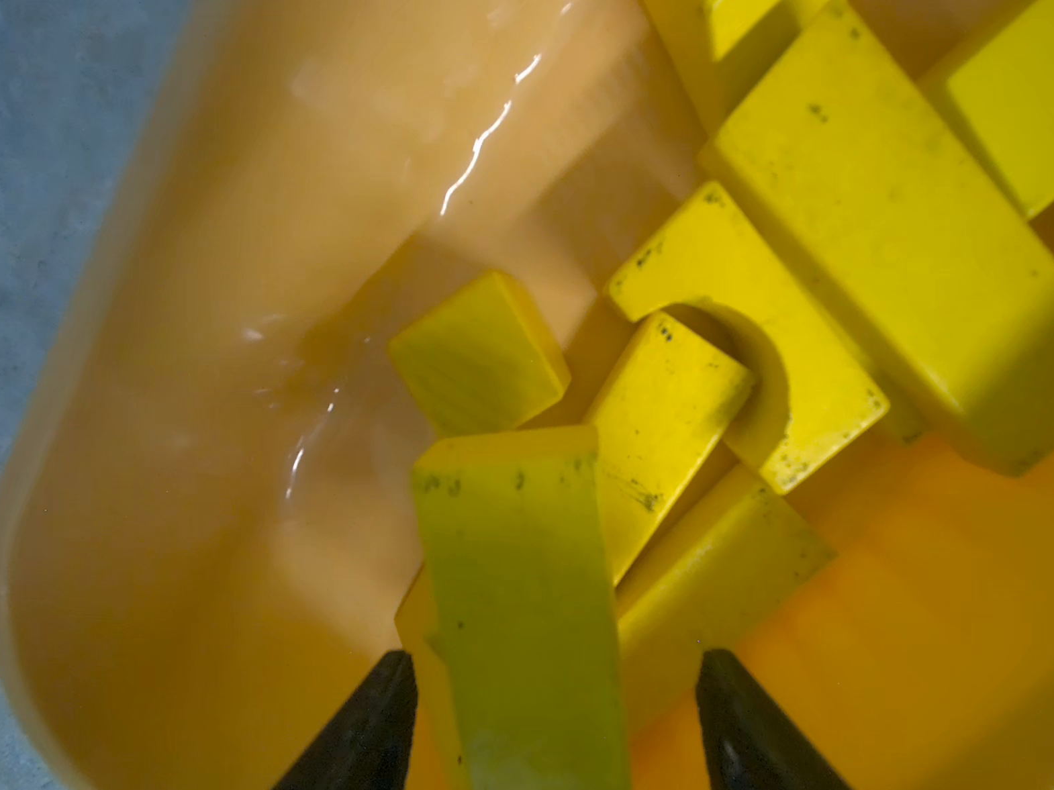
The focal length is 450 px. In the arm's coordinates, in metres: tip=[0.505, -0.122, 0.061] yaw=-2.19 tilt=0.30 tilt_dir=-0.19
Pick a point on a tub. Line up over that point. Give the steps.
Tub: at (197, 243)
Spot straight below the gripper: (556, 664)
Gap right in the picture ≈ -0.055 m
Gap up in the picture ≈ 0.077 m
Picture right, in the arm's axes = (cos(yaw), sin(yaw)) = (cos(-2.19), sin(-2.19)) = (-0.580, -0.814)
Picture up, in the arm's axes = (-sin(yaw), cos(yaw)) = (0.814, -0.580)
Move = gap right × picture right + gap up × picture up = -0.055 × (-0.580, -0.814) + 0.077 × (0.814, -0.580) = (0.095, 0.000) m
New position = tip + move = (0.505, -0.122) + (0.095, 0.000) = (0.600, -0.122) m
Length of the move = √(0.095² + 0.000²) = 0.095 m
Lined up already (within 0.02 m)? 0.095 ≥ 0.02, so no
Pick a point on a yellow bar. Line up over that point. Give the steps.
Yellow bar: at (511, 544)
Spot straight below the gripper: (556, 664)
Gap right in the picture ≈ -0.005 m
Gap up in the picture ≈ 0.035 m
Picture right, in the arm's axes = (cos(yaw), sin(yaw)) = (cos(-2.19), sin(-2.19)) = (-0.580, -0.814)
Picture up, in the arm's axes = (-sin(yaw), cos(yaw)) = (0.814, -0.580)
Move = gap right × picture right + gap up × picture up = -0.005 × (-0.580, -0.814) + 0.035 × (0.814, -0.580) = (0.031, -0.016) m
New position = tip + move = (0.505, -0.122) + (0.031, -0.016) = (0.536, -0.138) m
Length of the move = √(0.031² + (-0.016)²) = 0.035 m
Lined up already (within 0.02 m)? 0.035 ≥ 0.02, so no
